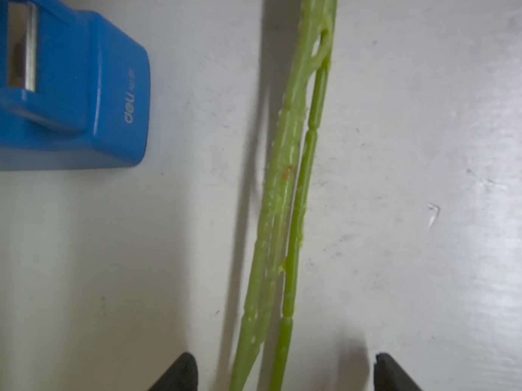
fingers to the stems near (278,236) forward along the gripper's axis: 2.9 cm
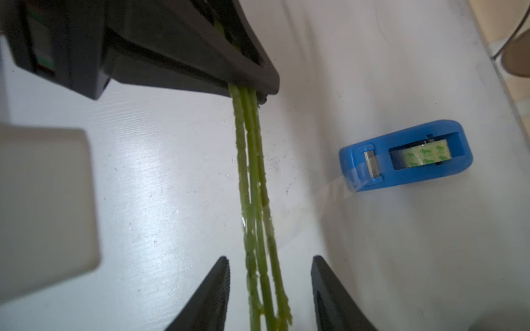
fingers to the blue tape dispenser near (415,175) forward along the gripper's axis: 10.0 cm
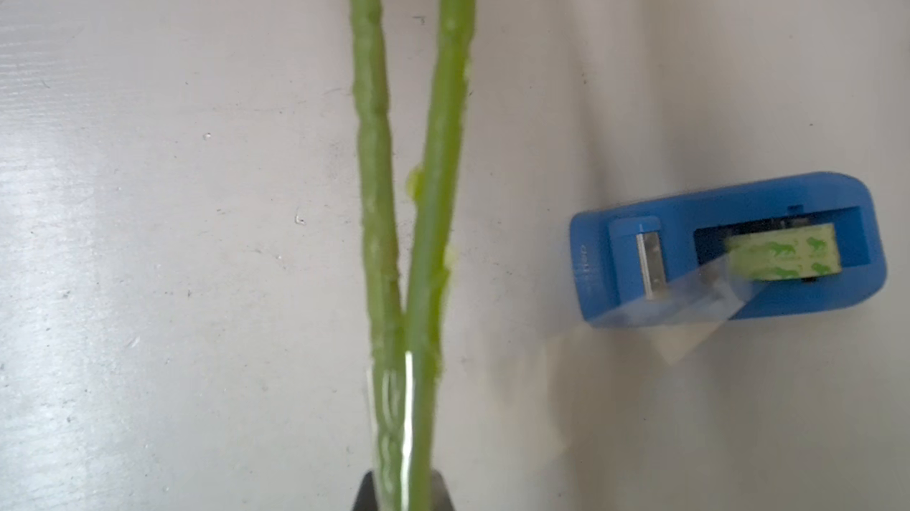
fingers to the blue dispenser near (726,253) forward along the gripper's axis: 11.3 cm
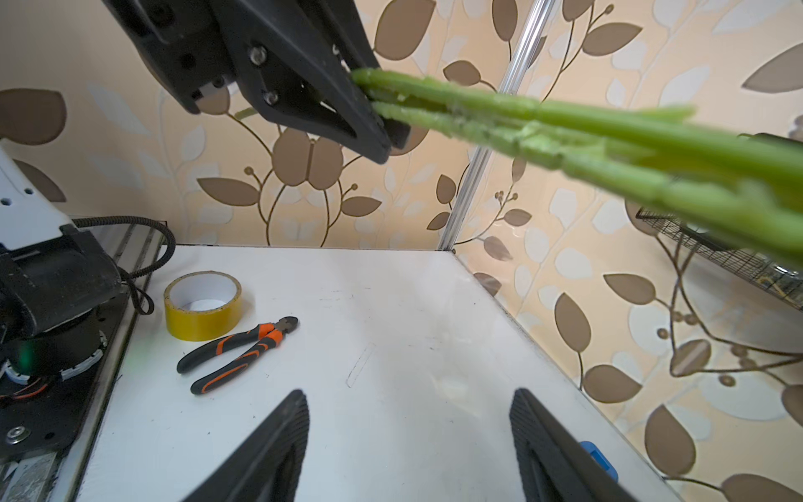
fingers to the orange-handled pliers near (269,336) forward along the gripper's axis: 26.1 cm
